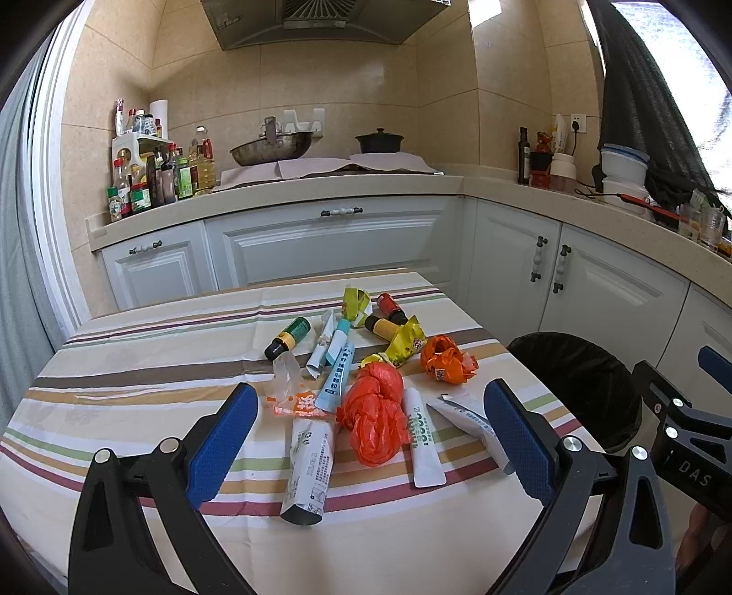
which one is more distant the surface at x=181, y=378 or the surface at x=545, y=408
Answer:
surface at x=181, y=378
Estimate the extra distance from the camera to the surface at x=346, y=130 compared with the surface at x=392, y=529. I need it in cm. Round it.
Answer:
97
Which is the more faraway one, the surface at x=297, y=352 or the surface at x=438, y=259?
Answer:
surface at x=438, y=259
